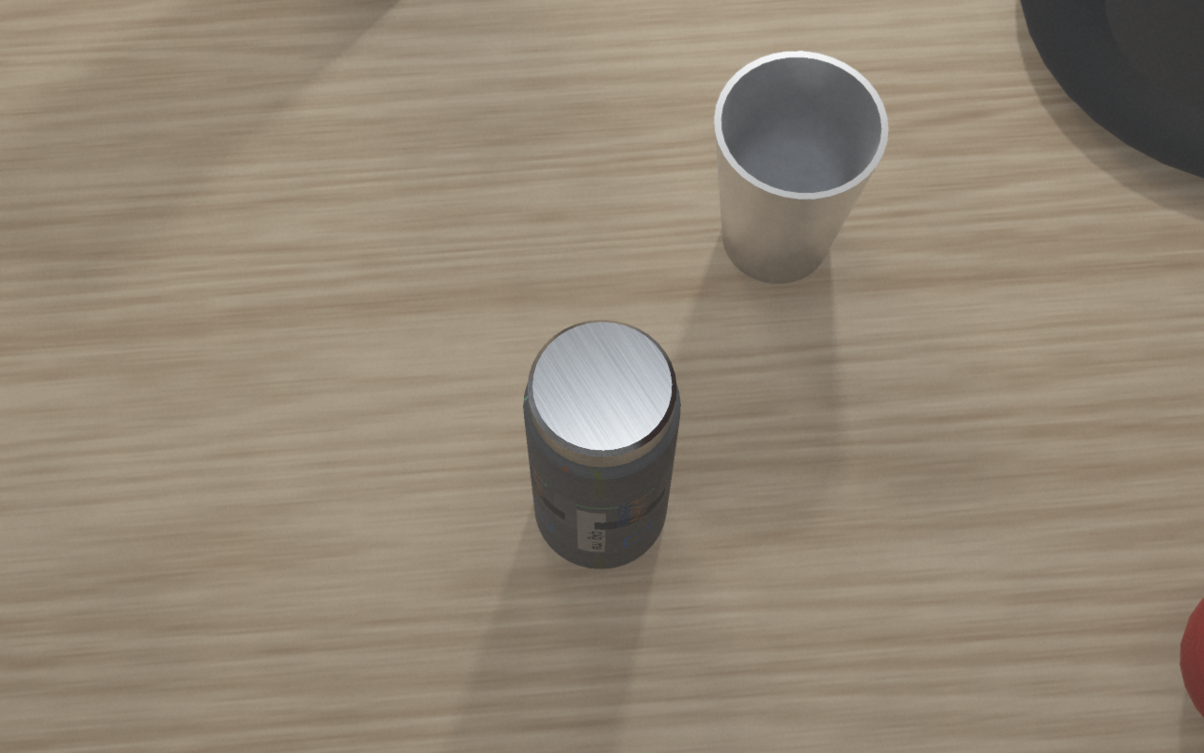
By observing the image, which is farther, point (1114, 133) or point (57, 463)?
point (1114, 133)

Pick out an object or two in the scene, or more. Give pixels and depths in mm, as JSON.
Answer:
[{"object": "jar", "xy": [601, 441], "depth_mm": 563}]

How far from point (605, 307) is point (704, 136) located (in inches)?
4.43

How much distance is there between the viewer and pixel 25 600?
2.256 ft

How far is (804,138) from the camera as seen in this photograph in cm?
73.2

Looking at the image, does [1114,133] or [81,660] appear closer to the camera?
[81,660]

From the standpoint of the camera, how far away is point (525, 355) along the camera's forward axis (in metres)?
0.738

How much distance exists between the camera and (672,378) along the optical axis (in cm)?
57.3

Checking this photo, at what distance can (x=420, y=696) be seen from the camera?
2.202ft

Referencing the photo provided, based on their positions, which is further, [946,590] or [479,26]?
[479,26]

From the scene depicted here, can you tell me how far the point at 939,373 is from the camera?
73.5 cm

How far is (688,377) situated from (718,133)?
127 millimetres

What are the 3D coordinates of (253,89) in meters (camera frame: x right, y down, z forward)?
(-0.185, -0.152, 0.799)

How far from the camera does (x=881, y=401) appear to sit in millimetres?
729

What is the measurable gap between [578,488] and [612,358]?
0.178 feet

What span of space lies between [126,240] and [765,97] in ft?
1.074

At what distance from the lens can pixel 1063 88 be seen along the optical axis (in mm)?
781

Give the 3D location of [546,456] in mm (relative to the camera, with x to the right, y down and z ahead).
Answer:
(-21, 31, 581)
